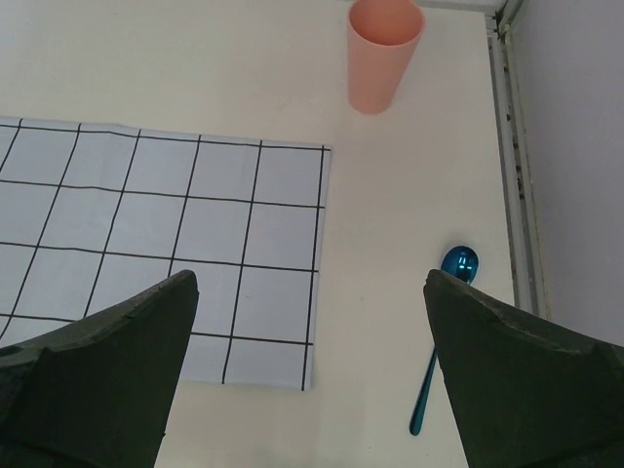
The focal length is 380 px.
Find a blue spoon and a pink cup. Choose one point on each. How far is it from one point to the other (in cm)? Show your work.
Blue spoon: pixel (460, 262), depth: about 42.3 cm
Pink cup: pixel (386, 28), depth: about 46.5 cm
Offset across the image: about 29.4 cm
Depth offset = 46.5 - 42.3 = 4.2 cm
Straight-line distance = sqrt(offset across the image^2 + depth offset^2) = sqrt(29.4^2 + 4.2^2) = 29.7 cm
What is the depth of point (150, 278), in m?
0.438
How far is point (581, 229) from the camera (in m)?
0.439
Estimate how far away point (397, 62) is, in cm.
43.2
